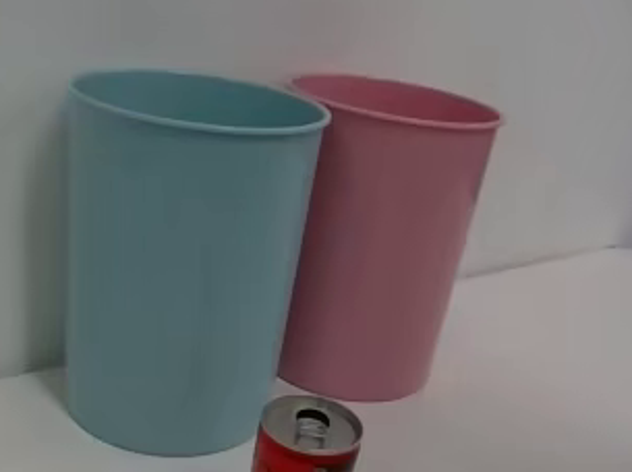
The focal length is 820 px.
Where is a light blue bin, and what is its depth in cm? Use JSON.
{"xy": [185, 230], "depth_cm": 47.1}
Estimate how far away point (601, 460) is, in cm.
59.4
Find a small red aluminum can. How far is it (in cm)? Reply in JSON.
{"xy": [303, 464], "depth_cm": 38.7}
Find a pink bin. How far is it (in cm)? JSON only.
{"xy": [396, 189], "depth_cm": 55.9}
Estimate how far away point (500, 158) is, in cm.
84.3
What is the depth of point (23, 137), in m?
0.539
